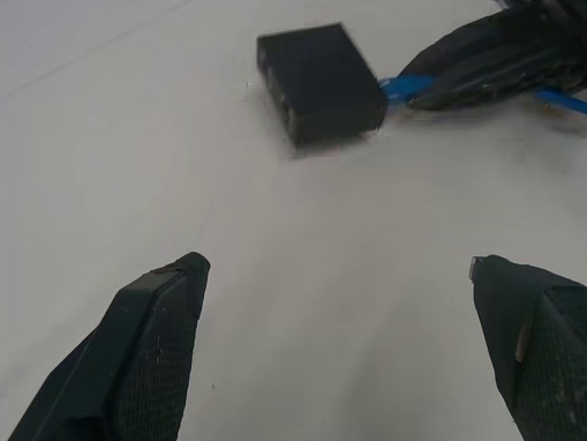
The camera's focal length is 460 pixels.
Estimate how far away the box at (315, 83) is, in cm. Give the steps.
Actual size ~ 4.8 cm
Opposite edges: (273, 102), (365, 61)
Apparent size = sqrt((365 - 273)**2 + (102 - 61)**2) = 101 px
Distance = focal length * actual size / apparent size = 460 * 4.8 / 101 = 21.9 cm
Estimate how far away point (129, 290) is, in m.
0.078
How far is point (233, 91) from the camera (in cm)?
23.0
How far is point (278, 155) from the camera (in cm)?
21.1
